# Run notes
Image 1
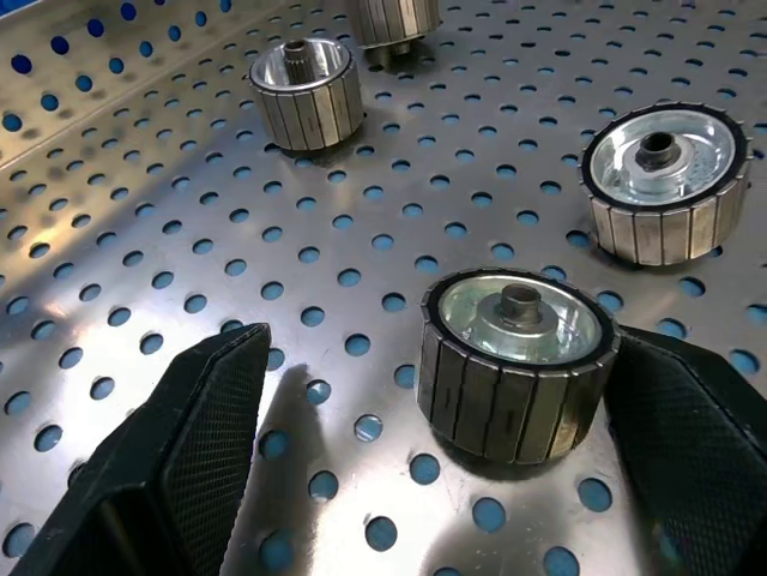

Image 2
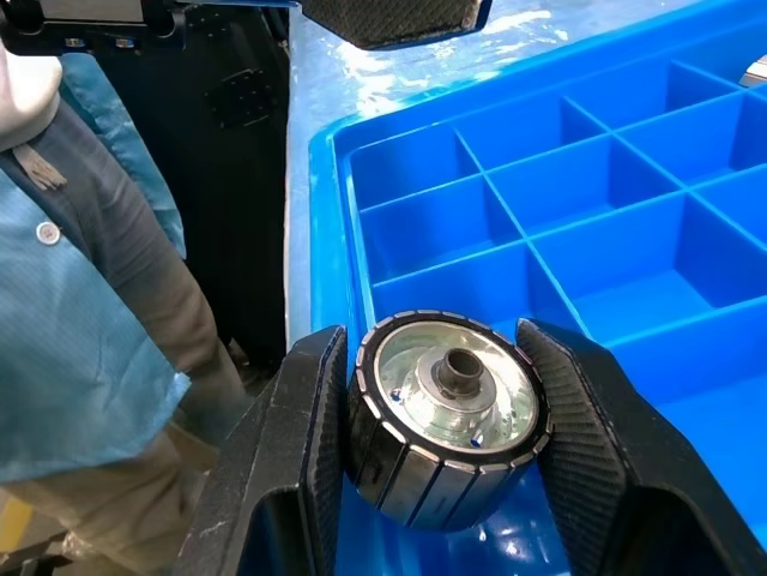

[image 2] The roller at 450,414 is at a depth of 3.0in.
